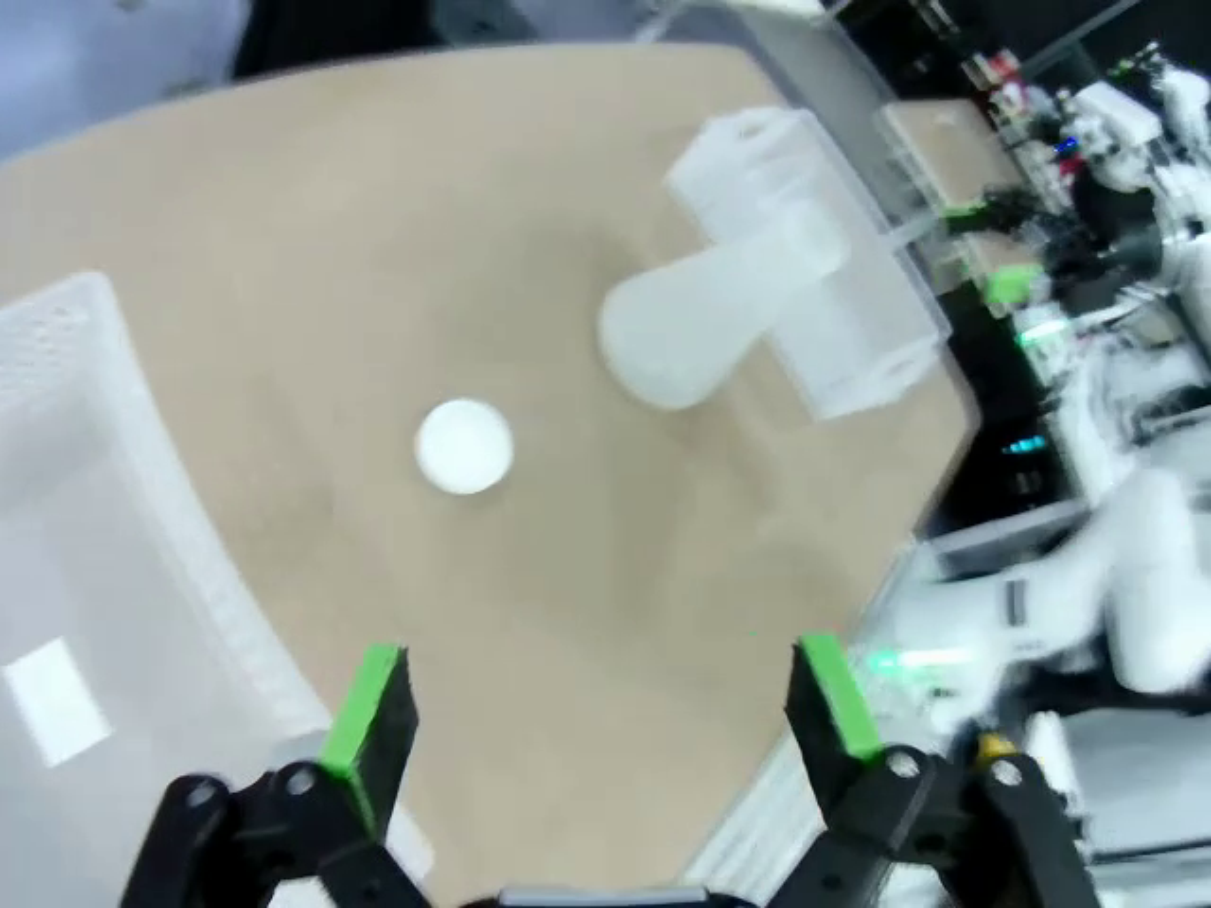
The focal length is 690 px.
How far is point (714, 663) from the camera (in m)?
0.451
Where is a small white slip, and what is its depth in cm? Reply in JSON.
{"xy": [55, 693], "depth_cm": 22.5}
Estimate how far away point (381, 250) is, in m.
0.397
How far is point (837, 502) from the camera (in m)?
0.585
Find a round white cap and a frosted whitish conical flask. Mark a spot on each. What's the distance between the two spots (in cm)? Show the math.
Round white cap: at (464, 447), depth ≈ 38.2 cm
Frosted whitish conical flask: at (704, 322), depth ≈ 42.5 cm
Gap across the image ≈ 16.4 cm
Depth gap = 42.5 − 38.2 = 4.3 cm
Straight-line distance = √(gap across the image² + depth gap²) = √(16.4² + 4.3²) = 17.0 cm
